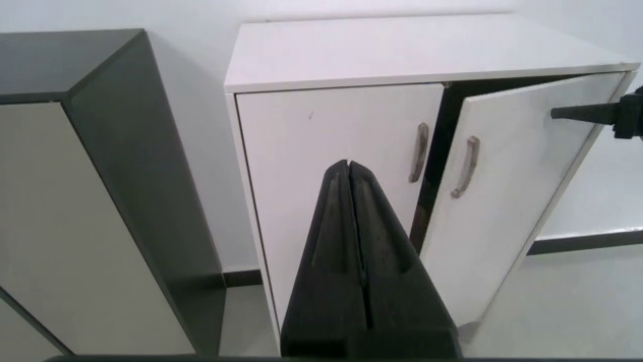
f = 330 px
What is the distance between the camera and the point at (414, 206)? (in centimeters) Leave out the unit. 48.0
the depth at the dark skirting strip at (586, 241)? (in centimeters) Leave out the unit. 107.6
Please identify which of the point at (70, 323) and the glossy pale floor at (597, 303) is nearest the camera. point at (70, 323)
